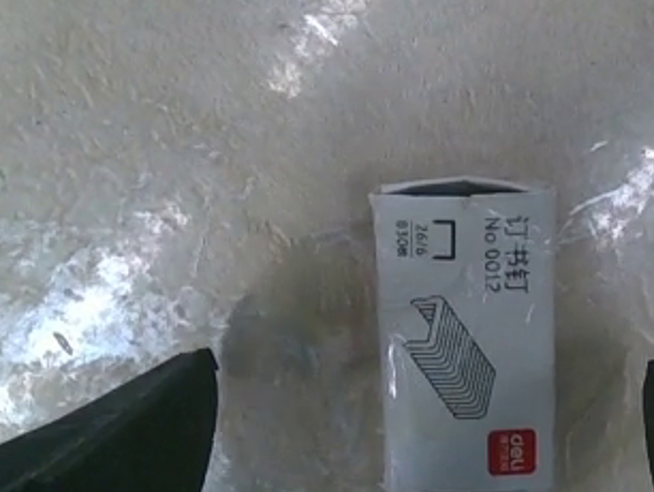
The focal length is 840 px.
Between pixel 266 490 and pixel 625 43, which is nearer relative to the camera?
pixel 625 43

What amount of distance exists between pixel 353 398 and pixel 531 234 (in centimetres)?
5.0

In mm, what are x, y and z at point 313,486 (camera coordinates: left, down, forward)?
(2, 47, 168)

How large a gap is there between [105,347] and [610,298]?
0.097 m

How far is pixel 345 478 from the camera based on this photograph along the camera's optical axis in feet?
0.547

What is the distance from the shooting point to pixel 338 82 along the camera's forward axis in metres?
0.154

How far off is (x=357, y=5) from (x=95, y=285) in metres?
0.071

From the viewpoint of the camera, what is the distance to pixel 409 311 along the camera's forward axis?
0.467ft

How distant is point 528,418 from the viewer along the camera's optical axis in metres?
0.143

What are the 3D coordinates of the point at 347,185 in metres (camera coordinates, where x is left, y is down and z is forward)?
(-0.004, -0.011, 0.157)

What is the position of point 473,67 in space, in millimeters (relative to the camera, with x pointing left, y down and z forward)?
(-27, -33, 151)

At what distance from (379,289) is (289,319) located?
2.5 centimetres

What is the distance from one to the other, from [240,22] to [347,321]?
58 mm

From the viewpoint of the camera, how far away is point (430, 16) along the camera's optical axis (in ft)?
0.494

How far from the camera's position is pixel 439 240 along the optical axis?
13.9 centimetres

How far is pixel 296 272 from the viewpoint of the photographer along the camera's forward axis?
0.161 metres

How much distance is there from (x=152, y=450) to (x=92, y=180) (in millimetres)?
59

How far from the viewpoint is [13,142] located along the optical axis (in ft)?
0.532

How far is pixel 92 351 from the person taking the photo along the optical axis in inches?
6.59
